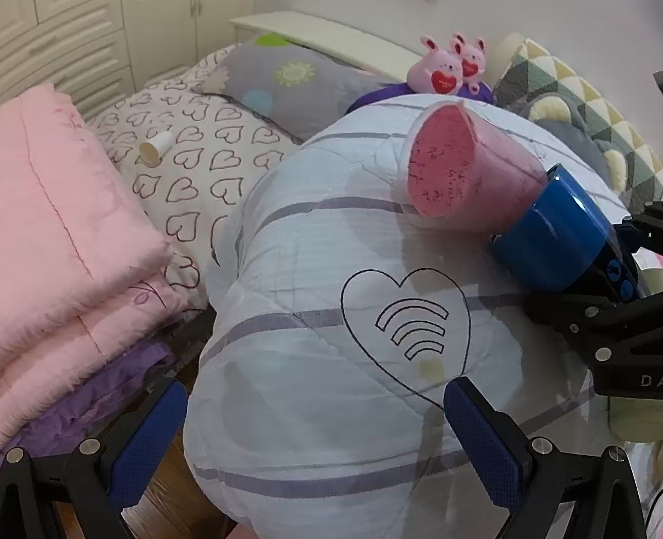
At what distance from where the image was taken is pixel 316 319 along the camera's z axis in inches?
4.91

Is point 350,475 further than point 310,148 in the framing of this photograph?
No

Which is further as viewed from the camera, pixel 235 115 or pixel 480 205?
pixel 235 115

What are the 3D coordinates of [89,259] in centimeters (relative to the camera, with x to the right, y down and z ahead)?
(-33.4, -2.0, 33.7)

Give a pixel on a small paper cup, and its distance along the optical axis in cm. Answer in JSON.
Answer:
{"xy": [156, 148], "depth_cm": 68.7}

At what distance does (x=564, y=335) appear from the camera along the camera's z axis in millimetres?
121

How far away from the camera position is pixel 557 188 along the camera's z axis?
0.120 m

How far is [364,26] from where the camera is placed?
1092 millimetres

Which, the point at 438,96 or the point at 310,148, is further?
the point at 438,96

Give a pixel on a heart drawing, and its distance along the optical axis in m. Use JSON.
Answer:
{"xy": [406, 327], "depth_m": 0.129}

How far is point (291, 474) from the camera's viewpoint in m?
0.096

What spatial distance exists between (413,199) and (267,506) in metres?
0.160

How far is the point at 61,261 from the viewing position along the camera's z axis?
1.022 feet

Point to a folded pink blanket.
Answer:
[17,261]

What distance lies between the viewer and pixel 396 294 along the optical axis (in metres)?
0.136

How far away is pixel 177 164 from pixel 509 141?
2.610ft

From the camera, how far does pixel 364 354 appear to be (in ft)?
0.394

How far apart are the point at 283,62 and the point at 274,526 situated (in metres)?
1.076

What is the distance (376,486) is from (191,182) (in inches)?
30.05

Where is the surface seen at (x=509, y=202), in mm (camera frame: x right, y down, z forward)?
(87, -34, 132)
